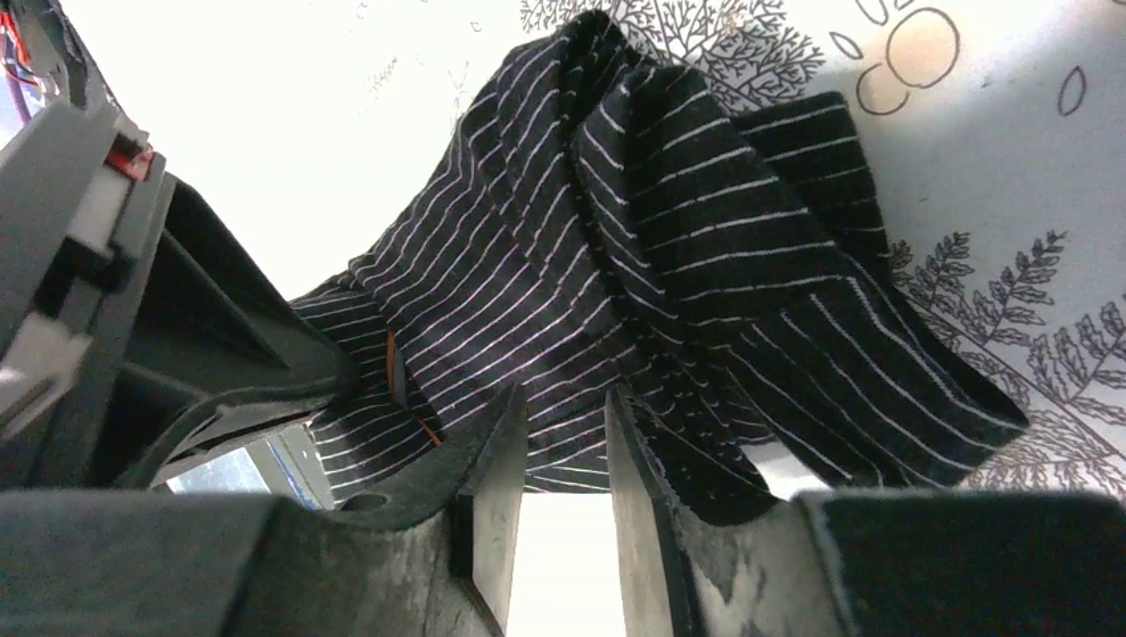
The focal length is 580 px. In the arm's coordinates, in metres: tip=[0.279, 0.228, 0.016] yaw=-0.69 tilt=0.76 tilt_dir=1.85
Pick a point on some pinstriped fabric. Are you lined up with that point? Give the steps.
Pinstriped fabric: at (635, 242)
Going straight down, the gripper lands at: (568, 393)
Offset right in the picture ≈ 0.019 m
Offset up in the picture ≈ 0.046 m
Picture right, in the arm's axes = (cos(yaw), sin(yaw)) = (cos(-0.69), sin(-0.69)) = (0.771, -0.637)
Picture up, in the arm's axes = (-sin(yaw), cos(yaw)) = (0.637, 0.771)
Move = offset right × picture right + offset up × picture up = 0.019 × (0.771, -0.637) + 0.046 × (0.637, 0.771) = (0.044, 0.023) m
Goal = tip + move = (0.279, 0.228) + (0.044, 0.023) = (0.323, 0.251) m
Distance to move = √(0.044² + 0.023²) = 0.050 m
Lined up (within 0.02 m)? 0.050 ≥ 0.02, so no
